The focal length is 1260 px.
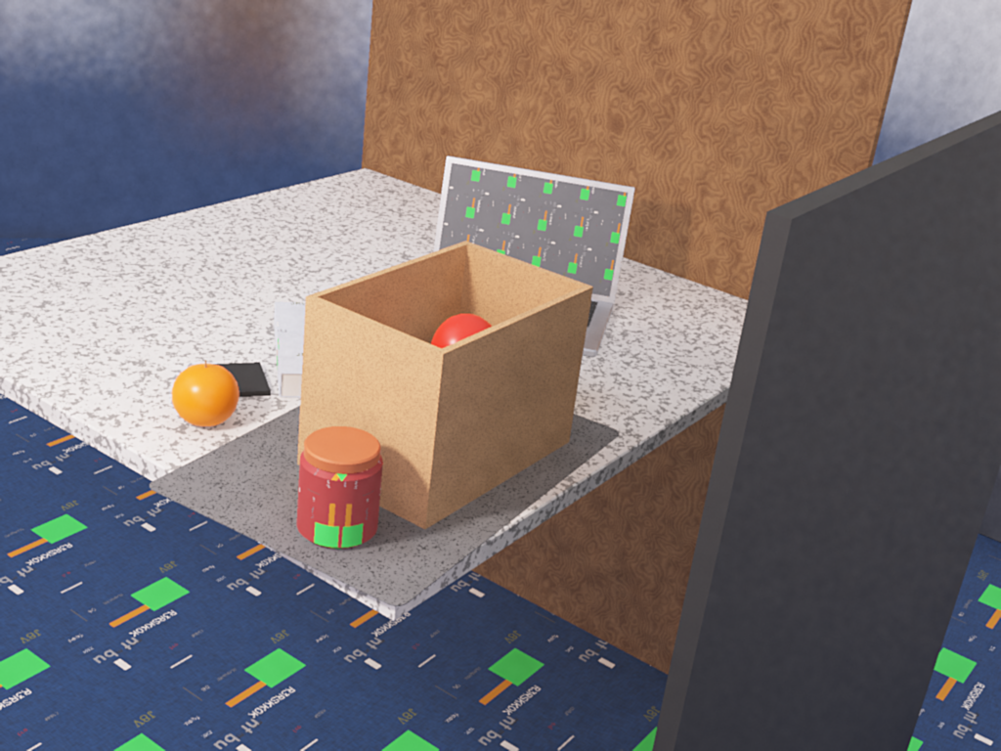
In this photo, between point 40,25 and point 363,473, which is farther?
point 40,25

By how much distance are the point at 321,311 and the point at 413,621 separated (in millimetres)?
1329

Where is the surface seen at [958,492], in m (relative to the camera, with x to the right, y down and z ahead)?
(0.660, 0.168, 1.816)

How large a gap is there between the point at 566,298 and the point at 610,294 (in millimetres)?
582

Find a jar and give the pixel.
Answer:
[339, 487]

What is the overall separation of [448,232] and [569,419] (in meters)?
0.591

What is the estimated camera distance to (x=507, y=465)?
1.538 m

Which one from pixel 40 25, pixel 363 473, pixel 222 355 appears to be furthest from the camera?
pixel 40 25

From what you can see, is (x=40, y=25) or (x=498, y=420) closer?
(x=498, y=420)

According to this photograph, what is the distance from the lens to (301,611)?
8.551 feet

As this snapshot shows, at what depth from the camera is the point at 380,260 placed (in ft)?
7.140

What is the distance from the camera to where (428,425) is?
4.518 ft

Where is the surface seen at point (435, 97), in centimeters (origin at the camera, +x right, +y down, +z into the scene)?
(-12.8, -54.8, 248.5)

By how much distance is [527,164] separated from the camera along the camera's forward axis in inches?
94.47

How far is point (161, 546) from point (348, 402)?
1.475 metres

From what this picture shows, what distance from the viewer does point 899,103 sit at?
5.076m

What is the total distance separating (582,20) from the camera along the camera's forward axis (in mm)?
2238

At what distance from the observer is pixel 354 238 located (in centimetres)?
226.2
